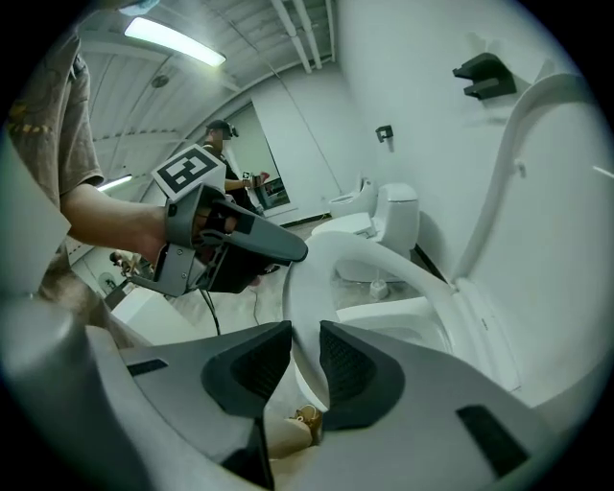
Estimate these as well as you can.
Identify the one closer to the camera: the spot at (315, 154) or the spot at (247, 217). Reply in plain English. Going with the spot at (247, 217).
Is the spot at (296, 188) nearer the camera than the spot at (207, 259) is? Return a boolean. False
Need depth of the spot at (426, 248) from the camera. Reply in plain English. 2.9 ft from the camera.
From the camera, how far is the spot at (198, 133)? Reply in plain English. It's roughly 7.8 ft from the lens.
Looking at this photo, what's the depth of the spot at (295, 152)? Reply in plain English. Close to 7.8 ft.
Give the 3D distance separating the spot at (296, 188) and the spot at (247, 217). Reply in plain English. roughly 9.3 ft
